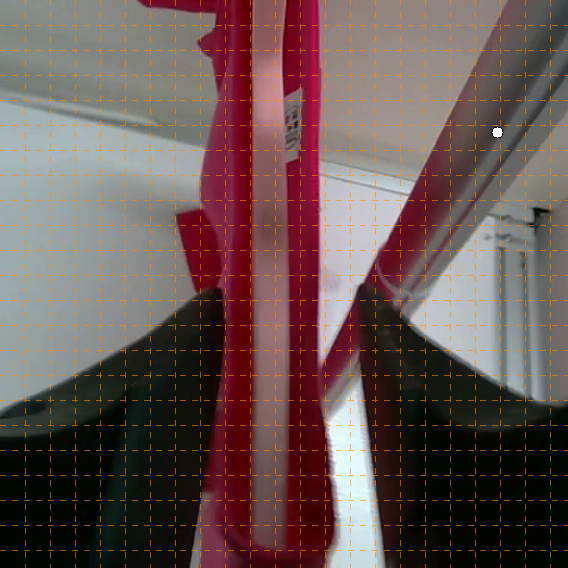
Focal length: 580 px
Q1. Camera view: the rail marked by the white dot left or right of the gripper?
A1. right

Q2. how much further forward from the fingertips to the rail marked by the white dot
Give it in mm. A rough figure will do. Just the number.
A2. 6

